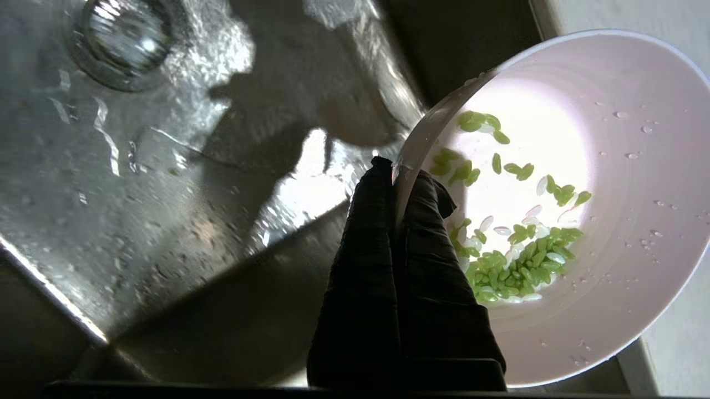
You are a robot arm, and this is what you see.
closer to camera: point x=66, y=301 or the bowl located at x=626, y=183? -> the bowl located at x=626, y=183
Compute the depth of point x=218, y=262 in camera coordinates. I need it in inches. -> 17.3 inches
Is the camera closer to point x=219, y=297 than to point x=625, y=293? Return a boolean. -> false
Depth to point x=43, y=36, please. I need it in inches. -> 12.9 inches
Estimate the distance between the camera and point x=523, y=221. I need it in inches. -> 6.5 inches
